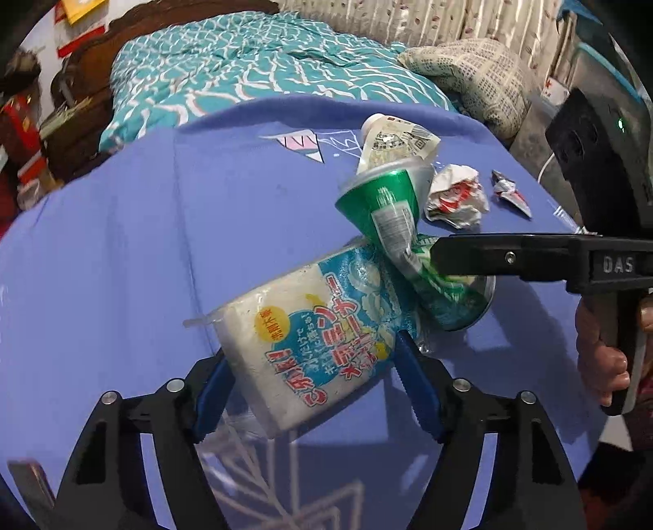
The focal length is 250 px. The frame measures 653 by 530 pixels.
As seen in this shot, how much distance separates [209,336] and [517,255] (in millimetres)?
168

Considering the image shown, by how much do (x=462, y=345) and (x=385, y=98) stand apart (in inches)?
19.24

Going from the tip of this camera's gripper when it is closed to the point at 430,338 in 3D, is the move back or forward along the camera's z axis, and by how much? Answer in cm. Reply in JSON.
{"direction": "forward", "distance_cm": 2.4}

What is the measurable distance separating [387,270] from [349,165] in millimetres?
183

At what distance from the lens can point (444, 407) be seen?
6.2 centimetres

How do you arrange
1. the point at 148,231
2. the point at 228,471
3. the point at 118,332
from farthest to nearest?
the point at 148,231 → the point at 118,332 → the point at 228,471

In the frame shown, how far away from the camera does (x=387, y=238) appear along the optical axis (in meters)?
0.122

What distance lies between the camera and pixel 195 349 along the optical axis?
0.132 metres

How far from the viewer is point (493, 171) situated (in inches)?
11.83

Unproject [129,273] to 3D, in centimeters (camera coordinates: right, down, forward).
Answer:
(-14.7, 0.0, 15.3)

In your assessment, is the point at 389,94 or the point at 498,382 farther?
the point at 389,94

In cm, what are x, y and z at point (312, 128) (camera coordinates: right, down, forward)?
(-1.1, -20.8, 31.7)

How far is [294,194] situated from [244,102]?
20.4cm

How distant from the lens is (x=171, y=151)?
246mm

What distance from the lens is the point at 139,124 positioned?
28.1 cm

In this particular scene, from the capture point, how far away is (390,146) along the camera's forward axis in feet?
0.747

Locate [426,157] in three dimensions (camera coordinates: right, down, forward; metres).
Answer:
(0.114, -0.125, 0.231)

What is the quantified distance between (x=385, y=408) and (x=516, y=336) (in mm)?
138

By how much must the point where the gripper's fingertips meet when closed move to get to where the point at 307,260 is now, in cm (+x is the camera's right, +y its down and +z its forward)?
(-0.9, -4.4, 4.9)

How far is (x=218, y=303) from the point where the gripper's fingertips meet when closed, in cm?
7.0

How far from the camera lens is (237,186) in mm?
220

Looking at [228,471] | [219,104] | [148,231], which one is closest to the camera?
[228,471]

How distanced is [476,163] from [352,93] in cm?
26.4

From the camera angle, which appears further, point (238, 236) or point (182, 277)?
point (238, 236)

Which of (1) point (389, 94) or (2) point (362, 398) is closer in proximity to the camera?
(2) point (362, 398)

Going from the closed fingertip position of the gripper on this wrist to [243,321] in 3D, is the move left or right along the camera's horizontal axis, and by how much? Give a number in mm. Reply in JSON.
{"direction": "left", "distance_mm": 31}

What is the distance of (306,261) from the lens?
17.9 cm
